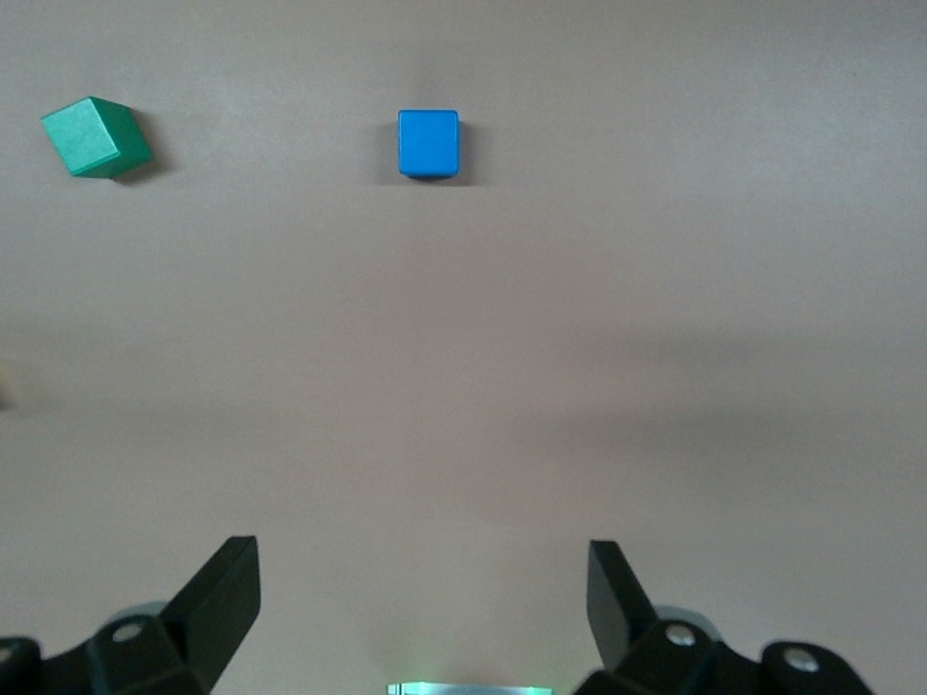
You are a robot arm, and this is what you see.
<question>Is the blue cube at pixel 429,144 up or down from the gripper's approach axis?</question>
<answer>Move the gripper up.</answer>
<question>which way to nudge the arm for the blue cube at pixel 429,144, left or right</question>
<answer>The blue cube at pixel 429,144? left.</answer>
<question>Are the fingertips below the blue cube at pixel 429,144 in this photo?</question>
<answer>Yes.</answer>
